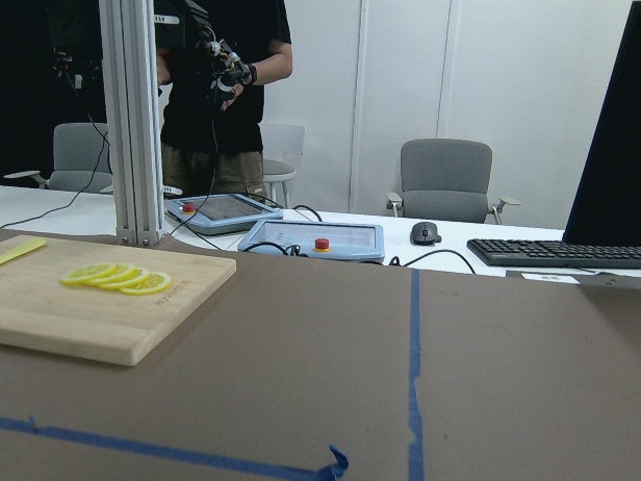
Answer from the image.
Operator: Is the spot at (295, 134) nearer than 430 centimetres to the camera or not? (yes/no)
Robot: yes
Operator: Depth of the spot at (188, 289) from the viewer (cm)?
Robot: 53.0
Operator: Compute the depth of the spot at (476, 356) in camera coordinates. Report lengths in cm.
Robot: 45.3
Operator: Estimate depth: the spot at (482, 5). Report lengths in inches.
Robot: 88.5
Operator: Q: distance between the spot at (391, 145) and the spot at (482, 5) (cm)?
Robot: 76.1
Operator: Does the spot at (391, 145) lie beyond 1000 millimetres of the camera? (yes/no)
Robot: yes
